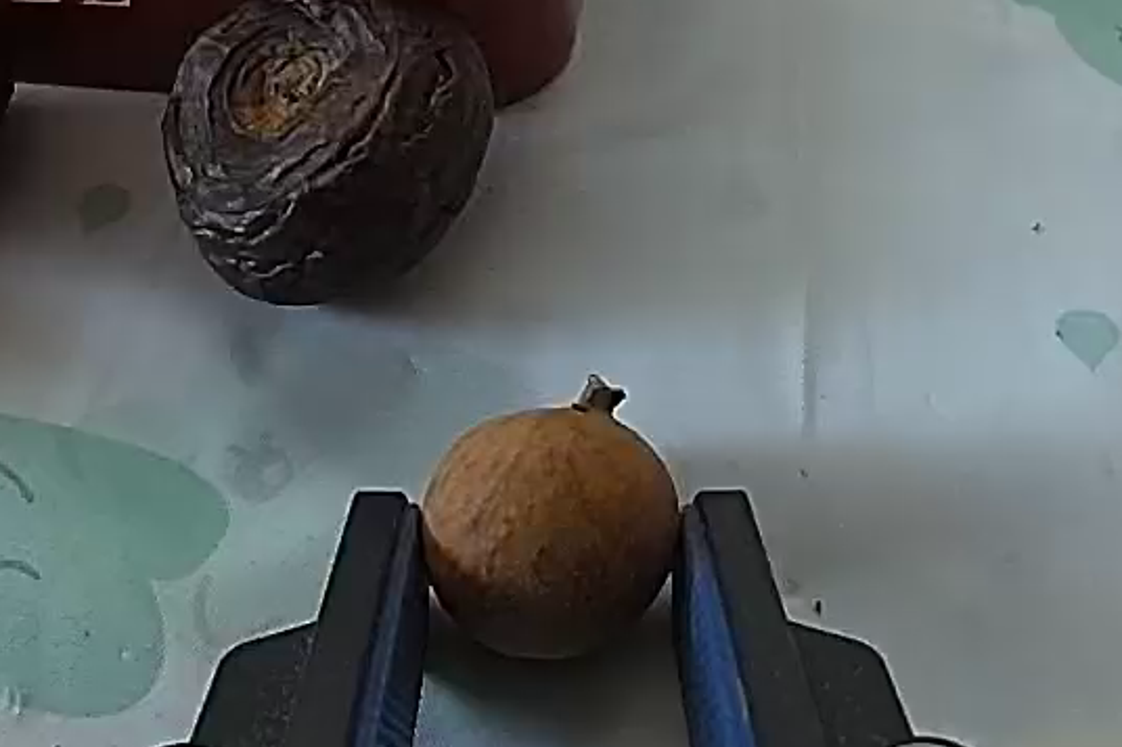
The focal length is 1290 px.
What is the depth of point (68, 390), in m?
0.144
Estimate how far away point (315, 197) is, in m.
0.132
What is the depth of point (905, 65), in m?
0.175
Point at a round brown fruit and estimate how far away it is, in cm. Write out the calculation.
Position in the image: (547, 509)
Opposite edges: (506, 416), (597, 647)
Span in the image = sqrt((597 - 506)**2 + (647 - 416)**2) = 248 px
True span ~ 2.3 cm
Distance from the camera = focal length * true span / span in the image = 1290 * 2.3 / 248 = 12.0 cm
